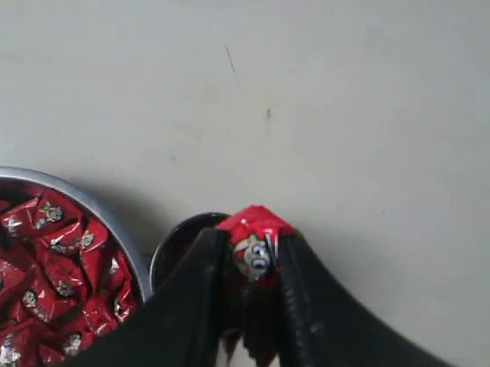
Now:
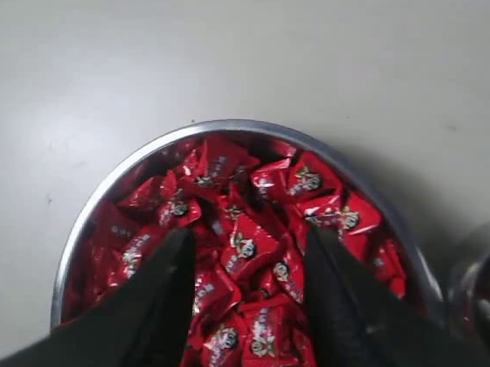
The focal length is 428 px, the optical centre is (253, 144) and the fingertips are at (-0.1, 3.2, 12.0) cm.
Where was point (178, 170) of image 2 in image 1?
out of view
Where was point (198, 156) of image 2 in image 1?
out of view
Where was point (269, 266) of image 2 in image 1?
[18, 297]
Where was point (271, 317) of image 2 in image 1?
[16, 339]
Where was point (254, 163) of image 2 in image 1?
[4, 205]
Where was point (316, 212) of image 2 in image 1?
[60, 240]
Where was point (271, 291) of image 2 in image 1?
[20, 318]
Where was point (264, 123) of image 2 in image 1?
[9, 168]
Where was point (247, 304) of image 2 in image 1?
out of view
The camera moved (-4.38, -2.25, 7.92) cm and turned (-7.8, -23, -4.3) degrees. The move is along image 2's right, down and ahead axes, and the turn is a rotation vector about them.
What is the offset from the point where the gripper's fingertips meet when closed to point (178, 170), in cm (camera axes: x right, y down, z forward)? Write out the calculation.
Match in image 1: out of view, so can't triangulate
Depth ≈ 28.5 cm
Right of the camera = (x - centre x) × depth / focal length = (178 - 253) × 28.5 / 428 = -5.0 cm
Down from the camera = (y - centre y) × depth / focal length = (170 - 144) × 28.5 / 428 = 1.7 cm
Offset = (right, down, depth) - fingertips = (-5.0, 1.7, 28.5) - (-0.1, 3.2, 12.0) = (-4.9, -1.5, 16.5) cm
Between the fingers? no
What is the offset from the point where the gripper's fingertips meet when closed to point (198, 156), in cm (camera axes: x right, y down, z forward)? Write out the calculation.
Match in image 1: out of view, so can't triangulate
Depth ≈ 27.7 cm
Right of the camera = (x - centre x) × depth / focal length = (198 - 253) × 27.7 / 428 = -3.6 cm
Down from the camera = (y - centre y) × depth / focal length = (156 - 144) × 27.7 / 428 = 0.8 cm
Offset = (right, down, depth) - fingertips = (-3.6, 0.8, 27.7) - (-0.1, 3.2, 12.0) = (-3.5, -2.4, 15.7) cm
Between the fingers? no
